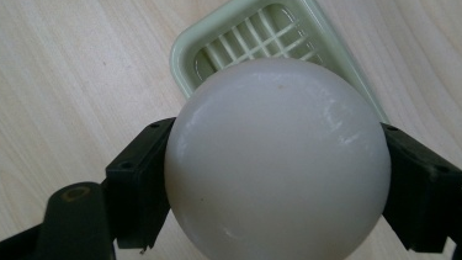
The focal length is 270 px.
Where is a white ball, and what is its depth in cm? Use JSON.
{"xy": [277, 160], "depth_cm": 7.1}
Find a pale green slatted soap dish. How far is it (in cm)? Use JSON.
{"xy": [270, 24], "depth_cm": 15.2}
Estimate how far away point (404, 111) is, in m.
0.171
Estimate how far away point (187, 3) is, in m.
0.172
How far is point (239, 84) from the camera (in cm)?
7.3
